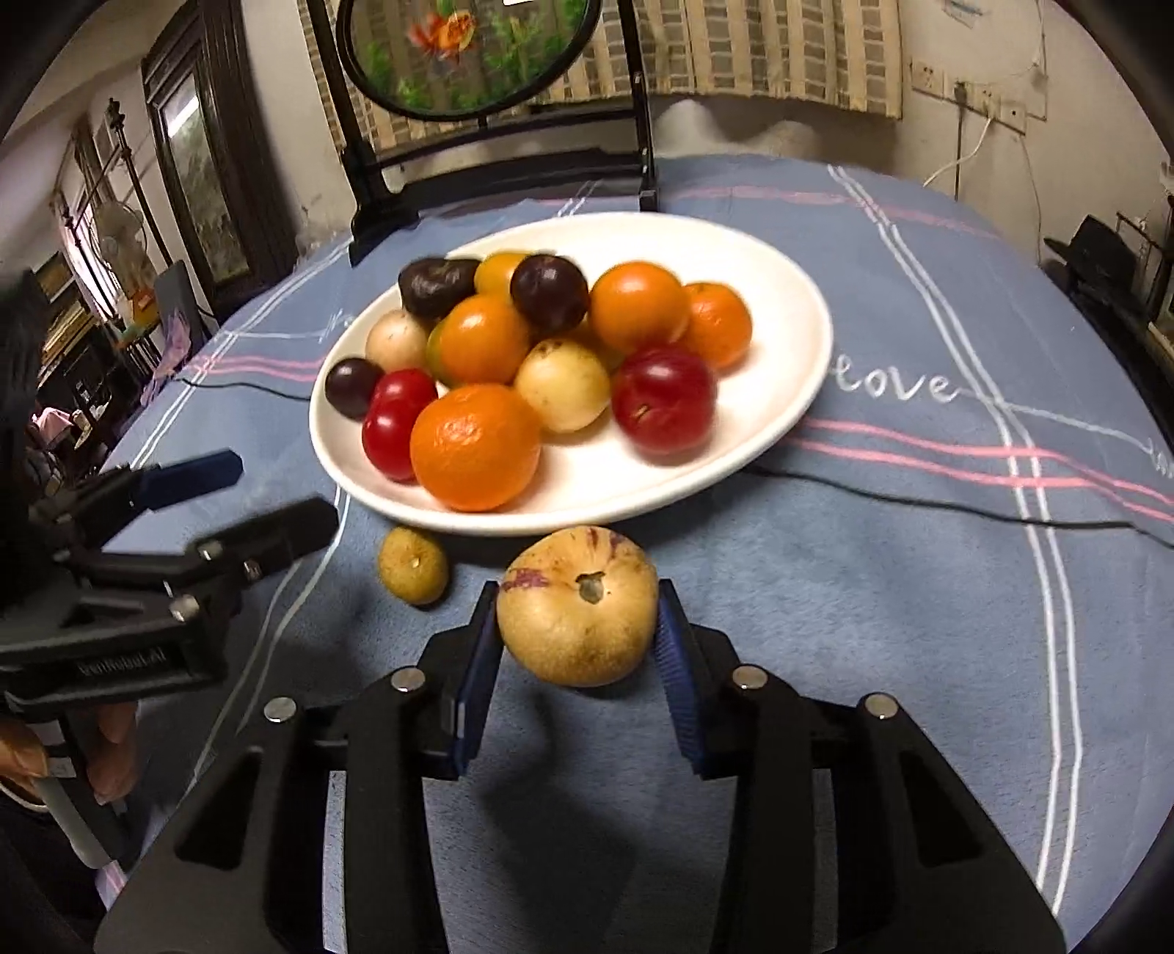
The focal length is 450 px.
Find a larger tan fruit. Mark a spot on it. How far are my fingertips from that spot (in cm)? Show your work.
Where the fingertips would meet: at (585, 603), depth ≈ 12.9 cm
Larger tan fruit: at (577, 601), depth ≈ 9.9 cm
Forward = object depth - fingertip depth = 9.9 - 12.9 = -3.0 cm
Right of the fingertips ≈ -0.2 cm
Down from the fingertips ≈ -0.9 cm
Straight-line distance = √(forward² + right² + down²) = √((-3.0)² + (-0.2)² + (-0.9)²) = 3.1 cm
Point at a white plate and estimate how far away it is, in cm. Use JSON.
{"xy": [596, 478], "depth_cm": 16.7}
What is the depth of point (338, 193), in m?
1.110
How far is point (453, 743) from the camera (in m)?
0.065
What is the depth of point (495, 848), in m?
0.093
